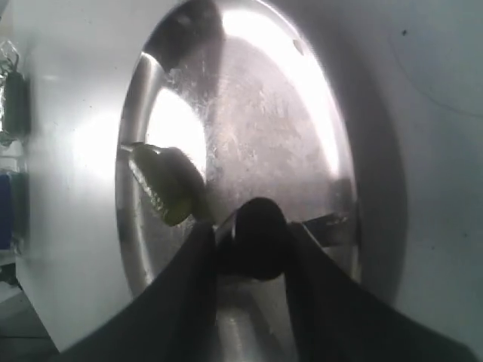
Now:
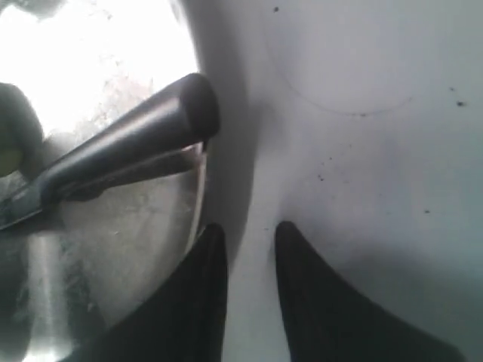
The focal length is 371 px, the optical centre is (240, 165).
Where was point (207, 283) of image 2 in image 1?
on the gripper
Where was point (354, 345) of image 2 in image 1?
on the gripper
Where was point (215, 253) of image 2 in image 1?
on the gripper
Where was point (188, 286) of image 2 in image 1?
on the gripper
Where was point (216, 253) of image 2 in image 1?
on the gripper
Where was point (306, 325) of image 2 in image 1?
on the gripper
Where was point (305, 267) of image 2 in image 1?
on the gripper
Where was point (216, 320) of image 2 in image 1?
on the gripper
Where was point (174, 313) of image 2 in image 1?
on the gripper
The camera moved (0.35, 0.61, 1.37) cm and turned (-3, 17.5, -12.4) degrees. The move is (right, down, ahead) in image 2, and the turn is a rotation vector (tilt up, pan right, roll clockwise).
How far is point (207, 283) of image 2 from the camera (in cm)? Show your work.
In image 1: it moves with the camera, so can't triangulate
Estimated depth ≈ 8.7 cm
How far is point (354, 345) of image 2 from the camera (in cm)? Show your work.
In image 1: it moves with the camera, so can't triangulate
Estimated depth ≈ 5.8 cm
